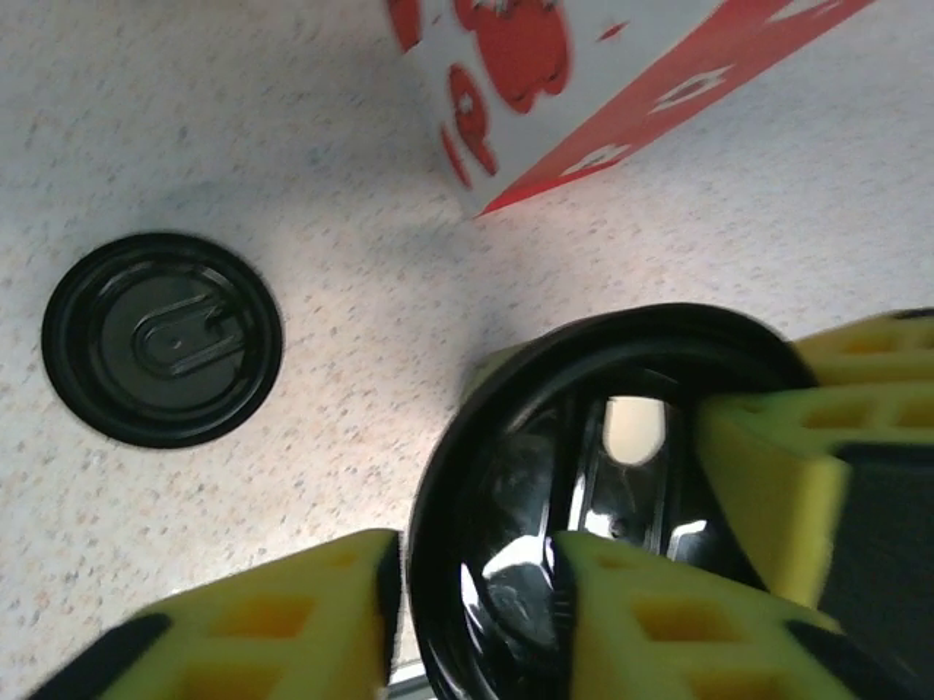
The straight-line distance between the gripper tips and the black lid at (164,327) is 21 centimeters.
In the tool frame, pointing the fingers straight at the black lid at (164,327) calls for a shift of 13 centimeters to the left and 3 centimeters down.
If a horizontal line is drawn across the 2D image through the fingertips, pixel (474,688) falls below it.
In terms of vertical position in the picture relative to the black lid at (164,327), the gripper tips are further down.
